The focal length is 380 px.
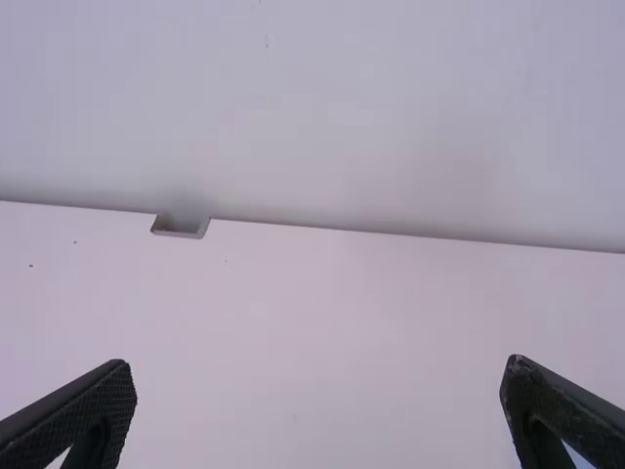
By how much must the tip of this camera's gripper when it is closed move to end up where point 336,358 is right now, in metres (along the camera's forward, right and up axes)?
(0.253, 0.020, -0.073)

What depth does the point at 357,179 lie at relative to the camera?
16.25 inches

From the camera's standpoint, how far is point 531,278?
40.5 cm

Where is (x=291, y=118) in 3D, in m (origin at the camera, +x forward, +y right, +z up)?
(0.366, -0.021, 0.115)

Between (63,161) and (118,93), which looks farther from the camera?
(63,161)

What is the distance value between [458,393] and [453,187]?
20.5 centimetres

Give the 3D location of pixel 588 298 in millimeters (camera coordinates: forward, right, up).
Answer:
(389, 282, -61)

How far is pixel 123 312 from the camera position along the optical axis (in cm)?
37.8

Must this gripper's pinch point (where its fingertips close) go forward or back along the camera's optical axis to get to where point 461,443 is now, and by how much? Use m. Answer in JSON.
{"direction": "forward", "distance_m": 0.207}

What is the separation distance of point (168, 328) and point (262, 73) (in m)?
0.252

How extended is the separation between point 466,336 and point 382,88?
241 millimetres

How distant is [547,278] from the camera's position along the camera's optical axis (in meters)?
0.405

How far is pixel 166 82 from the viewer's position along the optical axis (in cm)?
35.2

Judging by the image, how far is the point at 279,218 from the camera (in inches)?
18.55

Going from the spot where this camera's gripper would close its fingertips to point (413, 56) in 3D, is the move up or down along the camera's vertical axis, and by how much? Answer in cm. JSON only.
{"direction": "up", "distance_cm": 18.3}

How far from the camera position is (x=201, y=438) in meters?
0.305

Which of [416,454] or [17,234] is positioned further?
[17,234]

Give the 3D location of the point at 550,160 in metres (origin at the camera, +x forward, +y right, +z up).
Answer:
(0.367, 0.229, 0.076)

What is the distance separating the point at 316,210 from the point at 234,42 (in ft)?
0.661

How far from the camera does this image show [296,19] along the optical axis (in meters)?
0.297

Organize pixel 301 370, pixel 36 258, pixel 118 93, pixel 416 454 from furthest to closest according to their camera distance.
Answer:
pixel 36 258 > pixel 118 93 > pixel 301 370 > pixel 416 454

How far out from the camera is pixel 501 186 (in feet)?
1.299

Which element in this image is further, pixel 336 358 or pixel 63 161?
pixel 63 161

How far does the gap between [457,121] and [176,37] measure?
0.256 metres

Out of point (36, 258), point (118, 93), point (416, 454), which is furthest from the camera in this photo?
point (36, 258)

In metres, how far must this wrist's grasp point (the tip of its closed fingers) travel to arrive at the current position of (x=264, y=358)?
0.268
